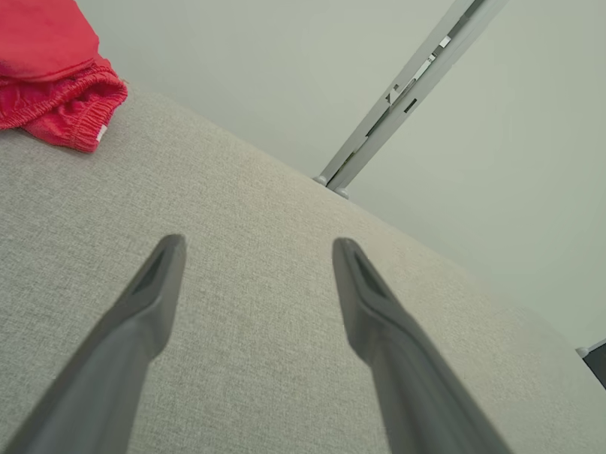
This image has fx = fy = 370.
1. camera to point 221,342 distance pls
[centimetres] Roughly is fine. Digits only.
23
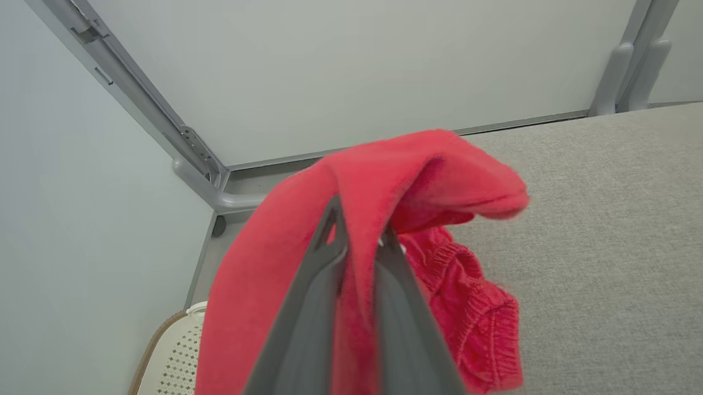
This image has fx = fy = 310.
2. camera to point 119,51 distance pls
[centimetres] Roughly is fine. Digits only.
57
